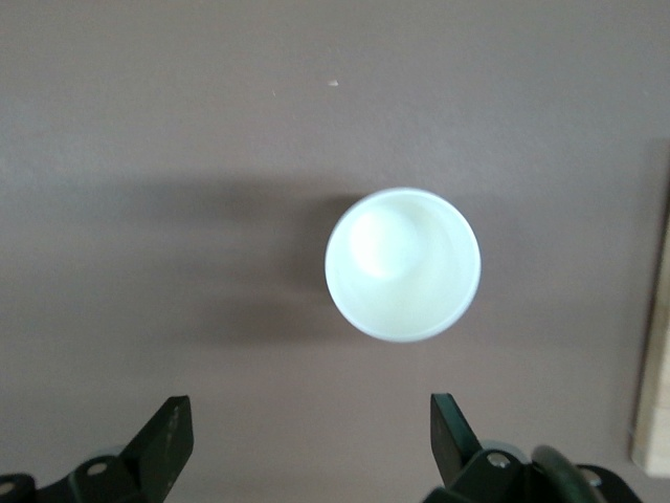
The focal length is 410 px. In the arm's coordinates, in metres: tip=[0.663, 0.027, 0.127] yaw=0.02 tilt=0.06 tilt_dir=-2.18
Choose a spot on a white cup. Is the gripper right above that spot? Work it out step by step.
White cup: at (403, 261)
Where the gripper would land: (327, 308)
Gap right in the picture ≈ 0.052 m
Gap up in the picture ≈ 0.036 m
Picture right, in the arm's axes = (cos(yaw), sin(yaw)) = (cos(0.02), sin(0.02)) = (1.000, 0.020)
Picture up, in the arm's axes = (-sin(yaw), cos(yaw)) = (-0.020, 1.000)
Move = gap right · picture right + gap up · picture up = 0.052 · (1.000, 0.020) + 0.036 · (-0.020, 1.000) = (0.051, 0.037) m
Goal = tip + move = (0.663, 0.027) + (0.051, 0.037) = (0.714, 0.064) m
Distance to move = √(0.051² + 0.037²) = 0.063 m
Lined up (within 0.02 m)? 0.063 ≥ 0.02, so no
